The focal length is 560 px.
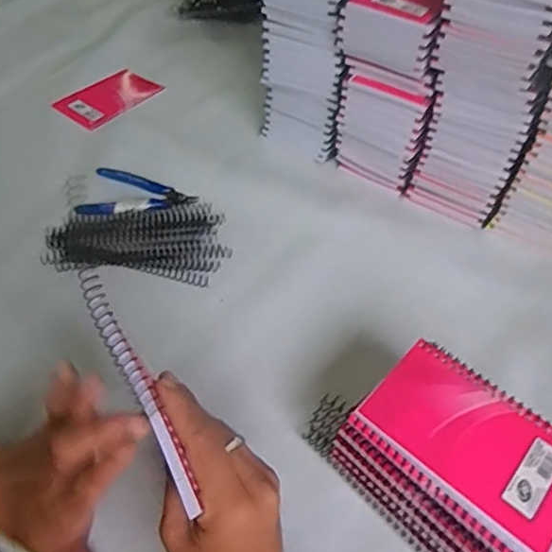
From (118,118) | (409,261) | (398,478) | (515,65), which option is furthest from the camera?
(118,118)

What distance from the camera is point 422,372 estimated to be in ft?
1.305

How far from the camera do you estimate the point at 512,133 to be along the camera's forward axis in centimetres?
50.5

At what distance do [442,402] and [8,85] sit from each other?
0.702 metres

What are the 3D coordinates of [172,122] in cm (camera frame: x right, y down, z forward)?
(-13.1, -19.4, 69.4)

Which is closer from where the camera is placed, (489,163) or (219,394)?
(219,394)

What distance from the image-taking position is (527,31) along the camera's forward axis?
42.9 cm

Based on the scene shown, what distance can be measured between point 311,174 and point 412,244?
14.8cm

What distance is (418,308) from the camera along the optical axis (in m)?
0.521

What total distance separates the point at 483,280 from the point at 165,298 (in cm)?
31.0

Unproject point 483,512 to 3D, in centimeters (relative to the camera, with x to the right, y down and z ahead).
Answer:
(12.3, 14.0, 34.5)

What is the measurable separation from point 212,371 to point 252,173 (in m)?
0.259

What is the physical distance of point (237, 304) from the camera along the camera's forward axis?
1.704 feet

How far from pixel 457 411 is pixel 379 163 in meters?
0.313

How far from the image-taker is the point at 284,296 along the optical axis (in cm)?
52.0

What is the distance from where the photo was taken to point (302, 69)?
0.573 m

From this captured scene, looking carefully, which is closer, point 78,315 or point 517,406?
point 517,406

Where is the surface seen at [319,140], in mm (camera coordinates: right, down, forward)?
(50, -157, 636)

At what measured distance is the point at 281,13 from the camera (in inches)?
21.33

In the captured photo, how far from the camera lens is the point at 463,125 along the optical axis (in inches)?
20.80

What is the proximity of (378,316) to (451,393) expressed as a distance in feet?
0.431

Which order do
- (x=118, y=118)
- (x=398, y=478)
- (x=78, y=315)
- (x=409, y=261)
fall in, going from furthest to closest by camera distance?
(x=118, y=118)
(x=409, y=261)
(x=78, y=315)
(x=398, y=478)

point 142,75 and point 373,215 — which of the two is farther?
point 142,75
